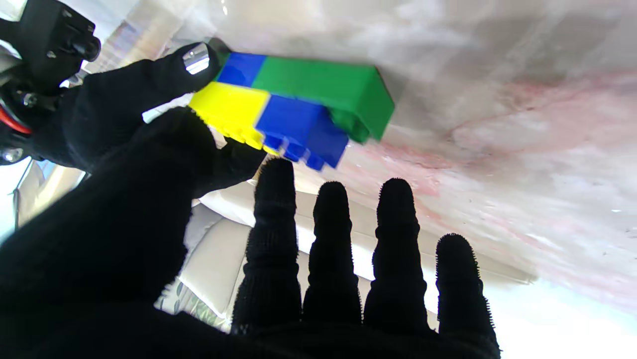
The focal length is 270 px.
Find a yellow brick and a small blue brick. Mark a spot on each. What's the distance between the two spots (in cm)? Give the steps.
Yellow brick: at (229, 105), depth ≈ 13.8 cm
Small blue brick: at (242, 68), depth ≈ 14.4 cm
Difference across the image ≈ 2.2 cm
Depth difference = 14.4 - 13.8 = 0.6 cm
Total distance = sqrt(difference across the image^2 + depth difference^2) = sqrt(2.2^2 + 0.6^2) = 2.3 cm
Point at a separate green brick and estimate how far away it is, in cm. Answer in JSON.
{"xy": [344, 86], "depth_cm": 10.5}
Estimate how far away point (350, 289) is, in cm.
11.6
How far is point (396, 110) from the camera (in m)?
0.133
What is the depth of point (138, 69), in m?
0.143
